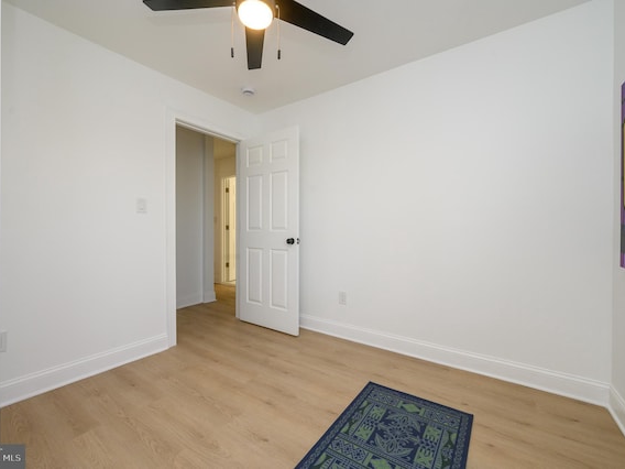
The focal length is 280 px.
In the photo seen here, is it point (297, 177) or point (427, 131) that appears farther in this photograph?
point (297, 177)

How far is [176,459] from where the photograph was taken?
50.1 inches

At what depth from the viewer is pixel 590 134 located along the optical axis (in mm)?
1806

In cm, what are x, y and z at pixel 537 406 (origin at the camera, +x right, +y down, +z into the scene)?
(136, 105, 175)

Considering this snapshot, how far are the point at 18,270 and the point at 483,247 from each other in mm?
3180

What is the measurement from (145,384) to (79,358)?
56 centimetres

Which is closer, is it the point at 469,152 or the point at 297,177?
the point at 469,152

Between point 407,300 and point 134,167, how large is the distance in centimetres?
257

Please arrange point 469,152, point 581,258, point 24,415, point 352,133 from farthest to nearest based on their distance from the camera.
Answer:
point 352,133 > point 469,152 > point 581,258 > point 24,415

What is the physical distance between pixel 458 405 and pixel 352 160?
2.09 meters

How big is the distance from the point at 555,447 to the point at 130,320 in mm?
2843

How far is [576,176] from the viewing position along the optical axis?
184 cm

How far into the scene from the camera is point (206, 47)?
213 centimetres

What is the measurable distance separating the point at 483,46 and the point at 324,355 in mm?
2705

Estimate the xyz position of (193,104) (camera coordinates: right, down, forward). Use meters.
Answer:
(-1.18, -1.28, 2.69)

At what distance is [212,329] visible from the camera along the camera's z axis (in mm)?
2943

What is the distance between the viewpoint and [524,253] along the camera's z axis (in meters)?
1.99

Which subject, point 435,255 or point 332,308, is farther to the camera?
point 332,308

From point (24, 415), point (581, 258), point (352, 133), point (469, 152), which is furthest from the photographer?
point (352, 133)

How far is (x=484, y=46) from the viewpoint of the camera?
2113mm

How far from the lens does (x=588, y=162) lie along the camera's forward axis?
5.94 ft

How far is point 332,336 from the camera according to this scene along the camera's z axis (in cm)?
282

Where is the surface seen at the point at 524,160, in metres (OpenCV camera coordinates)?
(1.45, -0.51, 1.99)
